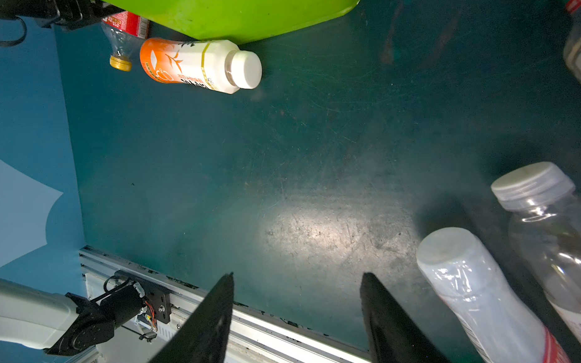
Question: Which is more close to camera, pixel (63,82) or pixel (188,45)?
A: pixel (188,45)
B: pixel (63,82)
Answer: A

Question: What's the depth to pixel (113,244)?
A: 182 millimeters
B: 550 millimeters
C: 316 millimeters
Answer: B

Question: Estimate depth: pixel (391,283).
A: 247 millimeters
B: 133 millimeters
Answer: A

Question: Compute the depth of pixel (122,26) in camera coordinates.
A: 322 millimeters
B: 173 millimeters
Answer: A

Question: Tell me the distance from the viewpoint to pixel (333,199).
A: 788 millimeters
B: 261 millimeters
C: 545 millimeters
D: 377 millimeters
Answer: B

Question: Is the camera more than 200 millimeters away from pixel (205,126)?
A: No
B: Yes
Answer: B

